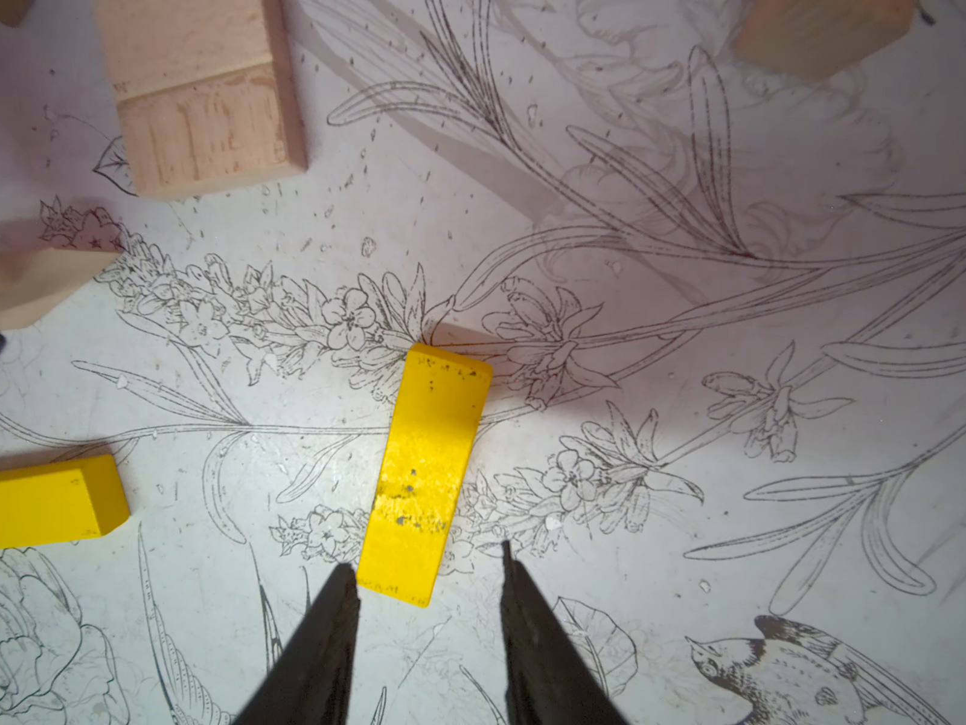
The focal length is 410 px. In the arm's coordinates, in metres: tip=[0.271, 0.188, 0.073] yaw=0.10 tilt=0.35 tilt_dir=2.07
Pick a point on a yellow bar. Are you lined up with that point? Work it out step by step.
Yellow bar: pixel (425, 470)
Where the gripper would land: (452, 486)
Offset right in the picture ~ -0.010 m
Offset up in the picture ~ 0.005 m
Picture right, in the arm's axes = (cos(yaw), sin(yaw)) = (cos(0.10), sin(0.10)) = (0.995, 0.100)
Picture up, in the arm's axes = (-sin(yaw), cos(yaw)) = (-0.100, 0.995)
Move = offset right * picture right + offset up * picture up = -0.010 * (0.995, 0.100) + 0.005 * (-0.100, 0.995) = (-0.010, 0.004) m
New position = tip + move = (0.271, 0.188) + (-0.010, 0.004) = (0.261, 0.192) m
Length of the move = sqrt((-0.010)**2 + 0.004**2) = 0.011 m
Lined up (within 0.02 m)? 0.011 < 0.02, so yes
